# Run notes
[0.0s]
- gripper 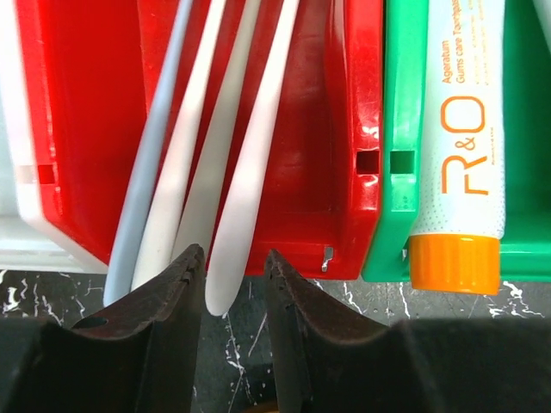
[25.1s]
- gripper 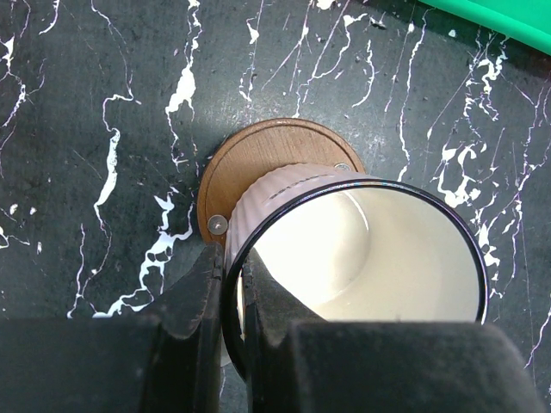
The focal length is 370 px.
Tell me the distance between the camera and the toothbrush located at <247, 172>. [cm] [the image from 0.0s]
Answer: 15 centimeters.
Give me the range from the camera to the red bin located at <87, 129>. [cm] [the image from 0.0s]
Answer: 14 centimeters.
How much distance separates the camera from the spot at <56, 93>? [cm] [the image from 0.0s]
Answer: 12 centimeters.
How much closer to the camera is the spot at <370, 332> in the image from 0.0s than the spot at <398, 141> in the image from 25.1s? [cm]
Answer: 17 centimeters.
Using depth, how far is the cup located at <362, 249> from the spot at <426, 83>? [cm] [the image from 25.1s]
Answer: 12 centimeters.
